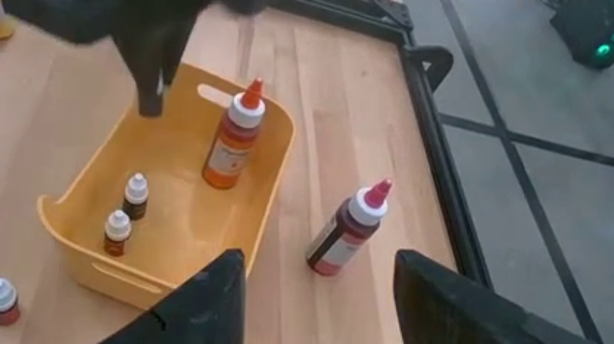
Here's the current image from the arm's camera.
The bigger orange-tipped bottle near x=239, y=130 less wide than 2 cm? nope
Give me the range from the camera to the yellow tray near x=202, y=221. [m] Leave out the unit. 0.420
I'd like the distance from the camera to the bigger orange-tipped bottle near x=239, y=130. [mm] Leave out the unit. 391
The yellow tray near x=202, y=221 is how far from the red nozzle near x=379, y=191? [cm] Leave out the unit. 15.4
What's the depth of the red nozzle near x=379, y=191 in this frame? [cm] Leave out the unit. 36.2
